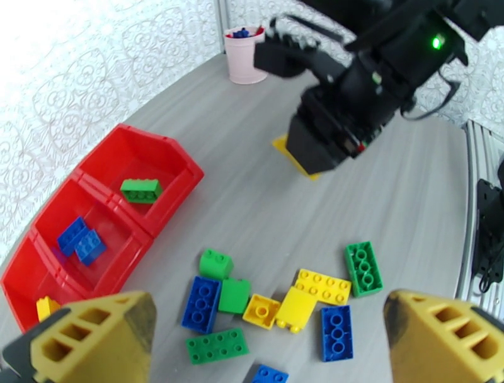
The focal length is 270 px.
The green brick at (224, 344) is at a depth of 0.24 metres.
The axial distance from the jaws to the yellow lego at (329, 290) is 0.13 metres.
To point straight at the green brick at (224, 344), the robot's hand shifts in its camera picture down.
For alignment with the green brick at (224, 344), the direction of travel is left.
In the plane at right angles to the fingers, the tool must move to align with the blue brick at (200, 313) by 0.07 metres left and 0.16 metres down.
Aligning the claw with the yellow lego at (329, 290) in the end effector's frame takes 0.07 metres right and 0.15 metres down.
